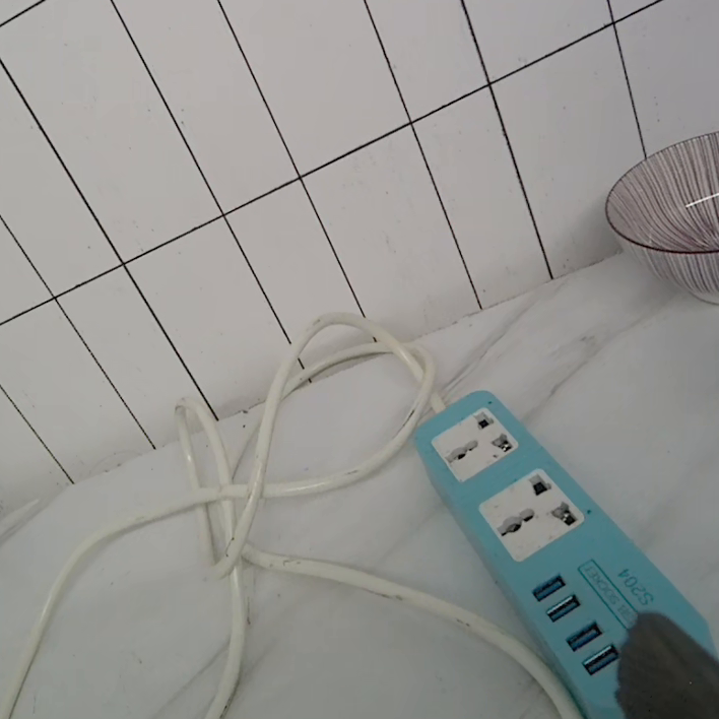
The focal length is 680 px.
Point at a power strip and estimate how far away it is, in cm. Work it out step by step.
Location: (573, 570)
Opposite edges: (510, 600), (620, 528)
Apparent span = √((620 - 510)² + (600 - 528)²) = 131 px
Real span ≈ 4.9 cm
Distance = focal length · real span / apparent span = 680 · 4.9 / 131 = 25.4 cm
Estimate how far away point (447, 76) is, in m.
0.410
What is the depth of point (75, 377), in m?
0.501
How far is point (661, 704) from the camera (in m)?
0.083
